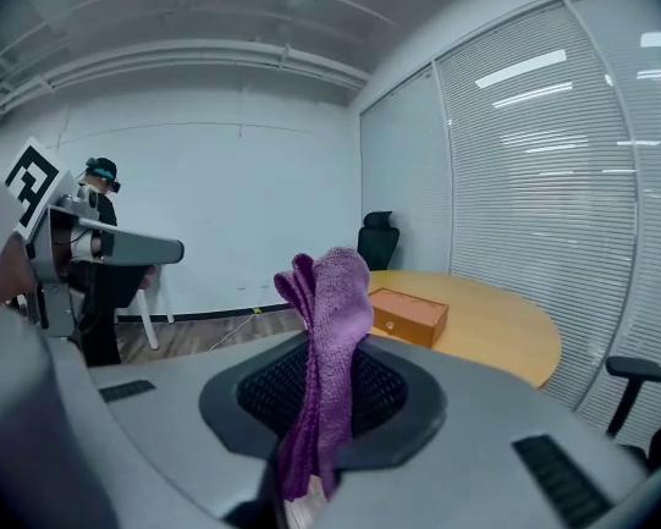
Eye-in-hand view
Find the distance between pixel (177, 238) and the camera. Reply in plain English.
It's 1.6 m away.

Point to the purple cloth.
(331, 326)

